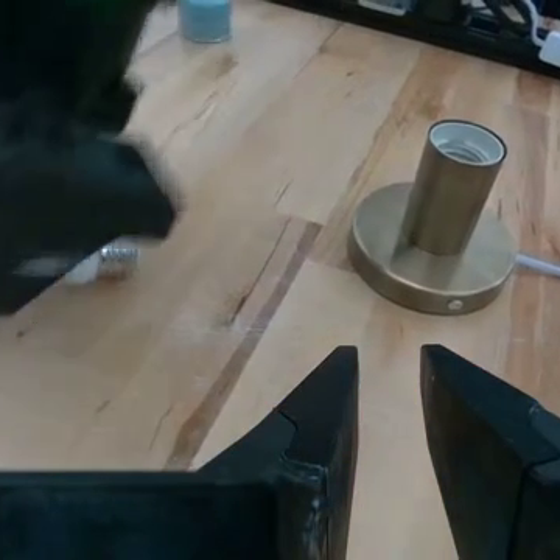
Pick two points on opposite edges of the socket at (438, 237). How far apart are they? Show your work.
Actual size ~ 8.6 cm
Edges: (384, 296), (499, 173)
Size in the image = sqrt((499 - 384)**2 + (296 - 173)**2) = 168 px
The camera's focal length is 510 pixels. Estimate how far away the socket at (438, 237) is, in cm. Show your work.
Depth = focal length * actual size / size in the image = 510 * 8.6 / 168 = 26.1 cm
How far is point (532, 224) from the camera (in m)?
0.34
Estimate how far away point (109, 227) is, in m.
0.15
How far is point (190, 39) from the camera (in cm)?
45.6
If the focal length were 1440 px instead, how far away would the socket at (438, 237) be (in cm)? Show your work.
Depth = focal length * actual size / size in the image = 1440 * 8.6 / 168 = 73.7 cm
